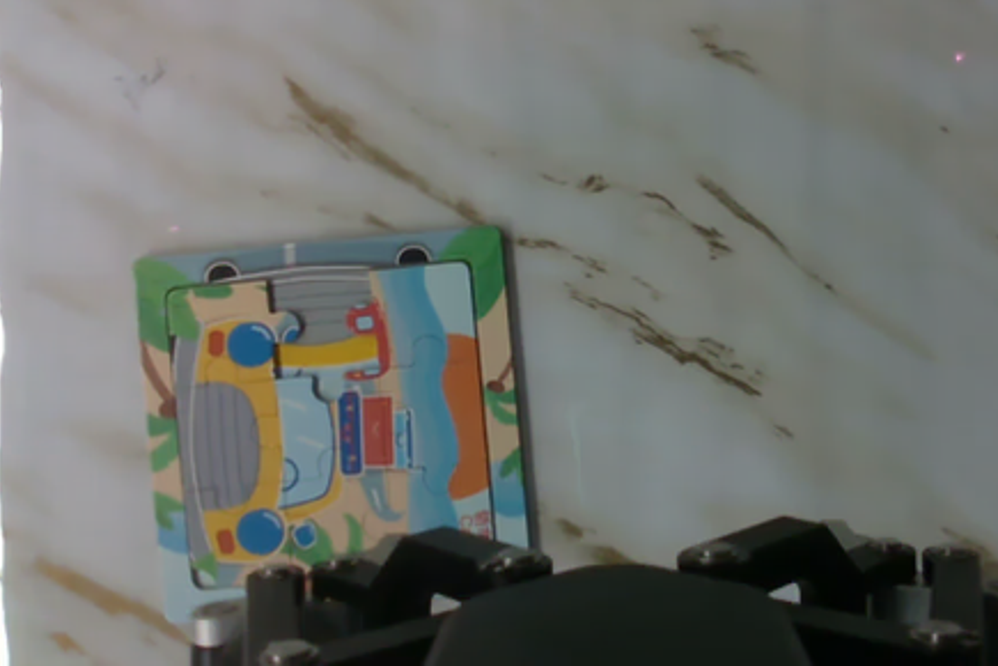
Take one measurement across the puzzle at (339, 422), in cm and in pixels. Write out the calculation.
True size ≈ 14.6 cm
Opposite edges: (153, 441), (516, 405)
Size in pixels = √((516 − 153)² + (441 − 405)²) = 365 px
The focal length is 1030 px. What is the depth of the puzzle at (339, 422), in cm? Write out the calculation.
Distance from the camera = focal length × true size / size in pixels = 1030 × 14.6 / 365 = 41.2 cm
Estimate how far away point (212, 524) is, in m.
0.417
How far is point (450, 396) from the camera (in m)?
0.418
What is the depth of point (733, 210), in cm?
42.6
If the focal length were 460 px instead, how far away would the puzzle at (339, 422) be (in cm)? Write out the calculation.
Distance from the camera = focal length × true size / size in pixels = 460 × 14.6 / 365 = 18.4 cm
